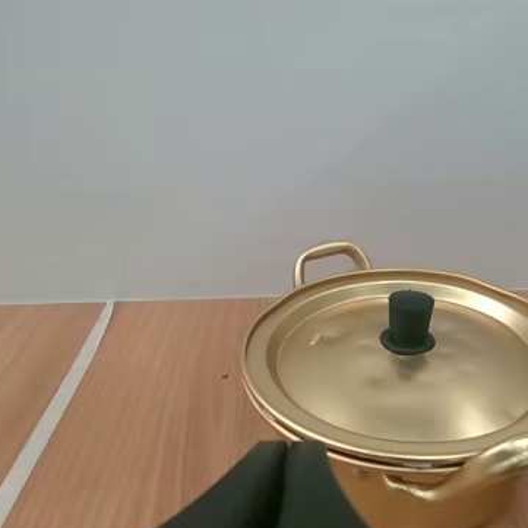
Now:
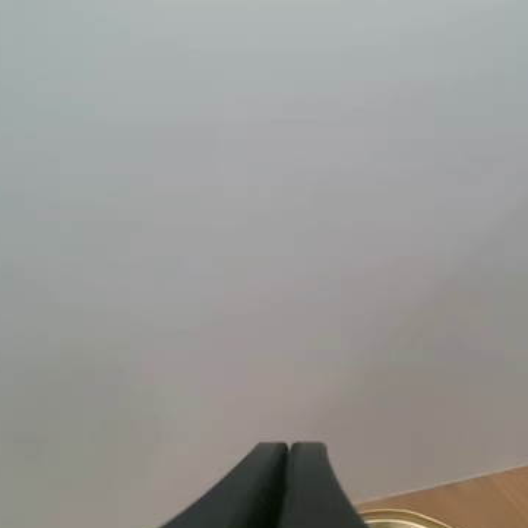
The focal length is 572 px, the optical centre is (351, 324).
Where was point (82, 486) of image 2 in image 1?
[24, 197]
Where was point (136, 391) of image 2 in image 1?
[105, 63]
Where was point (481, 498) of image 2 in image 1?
out of view
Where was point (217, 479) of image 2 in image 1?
[204, 222]
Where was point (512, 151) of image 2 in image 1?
out of view
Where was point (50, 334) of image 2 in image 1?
out of view
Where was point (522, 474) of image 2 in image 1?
out of view
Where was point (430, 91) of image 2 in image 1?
out of view
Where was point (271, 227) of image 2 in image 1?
out of view
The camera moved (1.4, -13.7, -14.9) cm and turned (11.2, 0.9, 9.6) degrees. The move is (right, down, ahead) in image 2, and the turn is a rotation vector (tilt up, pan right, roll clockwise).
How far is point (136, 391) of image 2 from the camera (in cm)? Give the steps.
Match in image 1: (105, 63)
Lens distortion: small
With the camera's turn undone = (105, 63) rotated by (-11.2, -0.9, -9.6) degrees = (80, 229)
Parallax in y = 229 - 391 = -162 px
Pixels from centre = 229 - 324 = -95 px
Depth = (focal length * move down - pixels from centre * move ahead) / parallax = (572 * (-13.7) - (-95) * (-14.9)) / (-162) = (-7836.4 - 1415.5) / (-162) = -9251.9 / (-162) = 57.1 cm
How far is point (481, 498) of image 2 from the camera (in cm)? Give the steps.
Match in image 1: out of view, so can't triangulate
Estimated depth: about 63.0 cm
